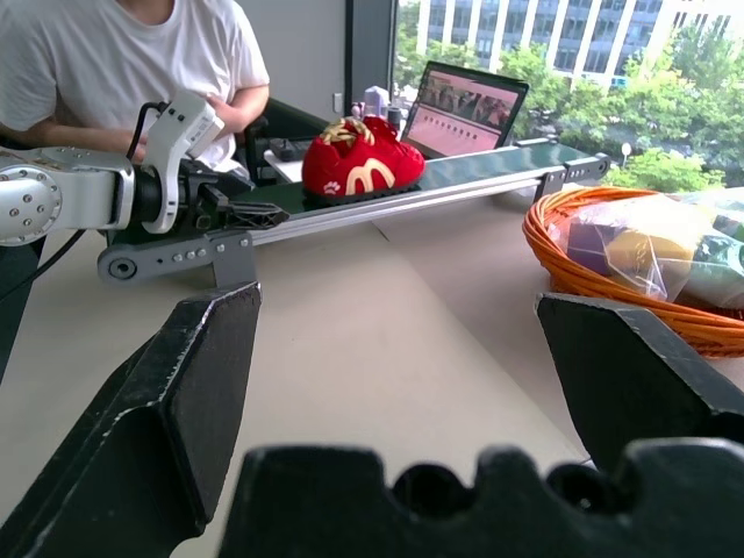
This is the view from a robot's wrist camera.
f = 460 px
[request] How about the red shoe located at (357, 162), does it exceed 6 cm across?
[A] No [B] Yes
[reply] B
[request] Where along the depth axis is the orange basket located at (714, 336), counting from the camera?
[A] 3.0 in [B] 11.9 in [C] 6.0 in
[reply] B
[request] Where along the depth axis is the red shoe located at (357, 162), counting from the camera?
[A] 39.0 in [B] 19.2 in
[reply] B
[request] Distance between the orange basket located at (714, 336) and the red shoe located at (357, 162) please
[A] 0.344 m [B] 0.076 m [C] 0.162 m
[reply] A
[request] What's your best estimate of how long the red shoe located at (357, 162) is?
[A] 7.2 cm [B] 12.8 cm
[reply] B
